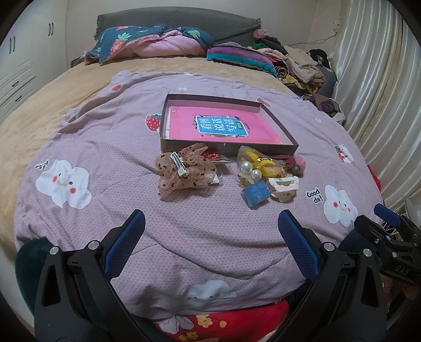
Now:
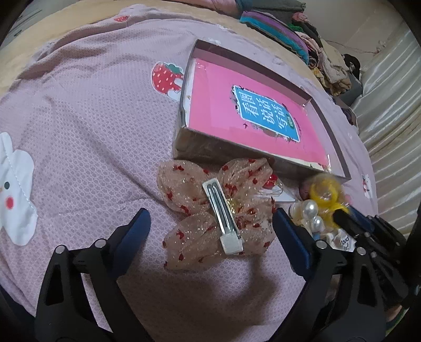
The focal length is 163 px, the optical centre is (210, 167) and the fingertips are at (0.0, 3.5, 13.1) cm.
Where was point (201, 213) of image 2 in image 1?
[170, 165]
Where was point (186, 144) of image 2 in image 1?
[165, 146]
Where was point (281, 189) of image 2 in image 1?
[230, 161]
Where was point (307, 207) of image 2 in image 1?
[243, 165]
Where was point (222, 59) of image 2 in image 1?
[187, 101]
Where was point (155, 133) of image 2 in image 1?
[152, 148]
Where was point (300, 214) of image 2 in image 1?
[240, 170]
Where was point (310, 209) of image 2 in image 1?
[245, 166]
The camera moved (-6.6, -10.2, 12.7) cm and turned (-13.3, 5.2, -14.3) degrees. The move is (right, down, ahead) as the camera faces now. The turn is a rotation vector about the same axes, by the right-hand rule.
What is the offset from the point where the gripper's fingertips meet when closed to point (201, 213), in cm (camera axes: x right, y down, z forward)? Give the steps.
Same point in image 1: (170, 165)
Lens distortion: small
With the camera's turn undone = (170, 165) rotated by (13.3, -5.2, 14.3) degrees = (159, 114)
Disparity in y = 114 − 213 = -99 px
Pixels from centre = 114 − 167 = -53 px
Depth = (focal length × move down − pixels from centre × move ahead) ÷ disparity = (163 × (-10.2) − (-53) × 12.7) ÷ (-99) = (-1662.6 − (-673.1)) ÷ (-99) = -989.5 ÷ (-99) = 10.0 cm
Right of the camera = (x − centre x) × depth ÷ focal length = (201 − 210) × 10.0 ÷ 163 = -0.6 cm
Down from the camera = (y − centre y) × depth ÷ focal length = (213 − 167) × 10.0 ÷ 163 = 2.8 cm
From the fingertips = (right, down, depth) − fingertips = (-0.6, 2.8, 10.0) − (0.0, 3.5, 13.1) = (-0.6, -0.7, -3.1) cm
Between the fingers? maybe
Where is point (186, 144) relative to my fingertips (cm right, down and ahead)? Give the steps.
Same point in image 1: (165, 146)
Lens distortion: small
With the camera's turn undone = (165, 146) rotated by (13.3, -5.2, 14.3) degrees = (157, 91)
Disparity in y = 91 − 144 = -53 px
Pixels from centre = 91 − 167 = -76 px
Depth = (focal length × move down − pixels from centre × move ahead) ÷ disparity = (163 × (-10.2) − (-76) × 12.7) ÷ (-53) = (-1662.6 − (-965.2)) ÷ (-53) = -697.4 ÷ (-53) = 13.2 cm
Right of the camera = (x − centre x) × depth ÷ focal length = (186 − 210) × 13.2 ÷ 163 = -1.9 cm
Down from the camera = (y − centre y) × depth ÷ focal length = (144 − 167) × 13.2 ÷ 163 = -1.9 cm
From the fingertips = (right, down, depth) − fingertips = (-1.9, -1.9, 13.2) − (0.0, 3.5, 13.1) = (-1.9, -5.4, 0.1) cm
Between the fingers? no
